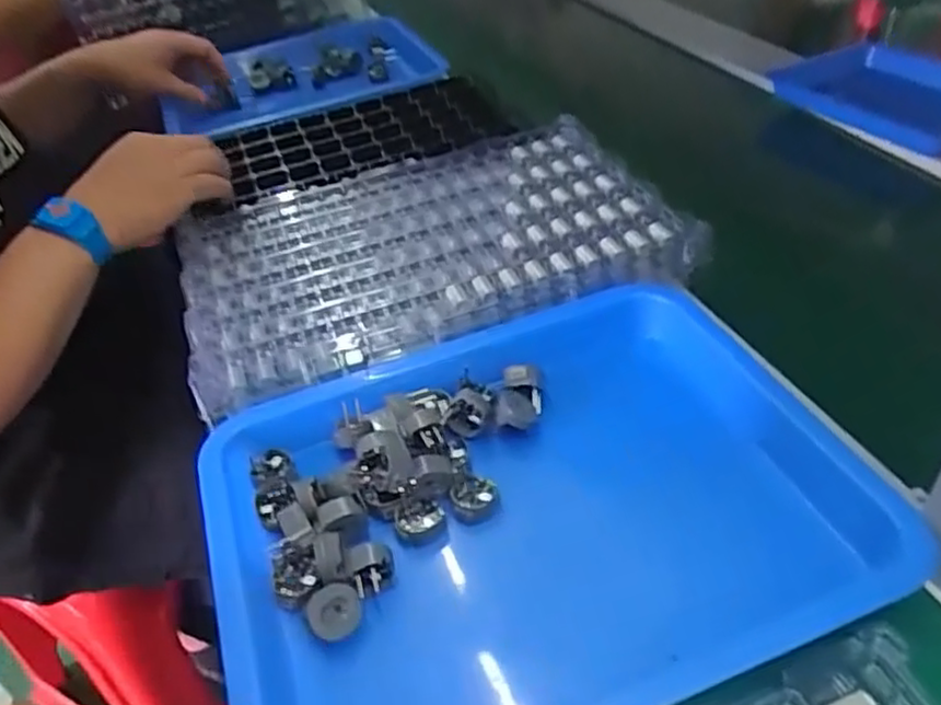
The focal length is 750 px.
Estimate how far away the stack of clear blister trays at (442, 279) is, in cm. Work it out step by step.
Edges: (188, 380), (706, 224)
Actual size ≈ 42.8 cm
Apparent size = sqrt((706 - 188)^2 + (380 - 224)^2) = 541 px
Depth = focal length * actual size / apparent size = 750 * 42.8 / 541 = 59.3 cm
